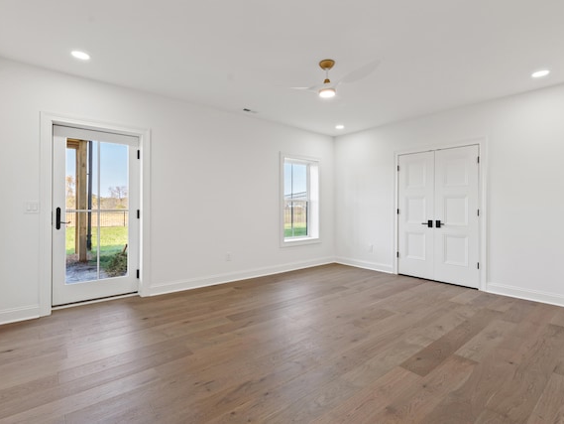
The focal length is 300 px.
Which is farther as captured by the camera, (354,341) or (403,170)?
(403,170)

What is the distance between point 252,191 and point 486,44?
139 inches

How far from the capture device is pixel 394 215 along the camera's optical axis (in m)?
5.23

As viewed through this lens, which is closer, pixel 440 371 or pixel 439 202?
pixel 440 371

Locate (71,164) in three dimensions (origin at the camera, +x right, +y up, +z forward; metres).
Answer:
(-2.45, 0.56, 3.58)

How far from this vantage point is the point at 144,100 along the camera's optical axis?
3970mm

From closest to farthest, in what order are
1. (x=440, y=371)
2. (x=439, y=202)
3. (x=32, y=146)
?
(x=440, y=371) < (x=32, y=146) < (x=439, y=202)

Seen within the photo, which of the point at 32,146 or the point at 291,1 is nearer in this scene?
the point at 291,1

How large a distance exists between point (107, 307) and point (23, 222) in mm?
1247

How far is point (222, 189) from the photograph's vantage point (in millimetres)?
4673

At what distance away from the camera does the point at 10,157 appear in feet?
10.3

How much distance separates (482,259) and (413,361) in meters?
2.67

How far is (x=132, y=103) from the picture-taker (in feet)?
12.7

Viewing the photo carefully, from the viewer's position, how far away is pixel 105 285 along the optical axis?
12.6 feet

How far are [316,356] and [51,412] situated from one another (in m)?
1.71

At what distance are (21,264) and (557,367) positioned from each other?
16.2 feet

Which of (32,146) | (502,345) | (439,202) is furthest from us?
(439,202)

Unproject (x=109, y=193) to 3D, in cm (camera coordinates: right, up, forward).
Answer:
(-217, 24, 384)

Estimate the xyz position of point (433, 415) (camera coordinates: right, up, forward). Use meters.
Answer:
(0.87, -1.16, 1.69)

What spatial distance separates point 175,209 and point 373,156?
3592mm

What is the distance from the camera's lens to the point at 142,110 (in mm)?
3955

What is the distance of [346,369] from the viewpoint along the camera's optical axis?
2173 mm

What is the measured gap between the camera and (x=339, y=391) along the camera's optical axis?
1.92m
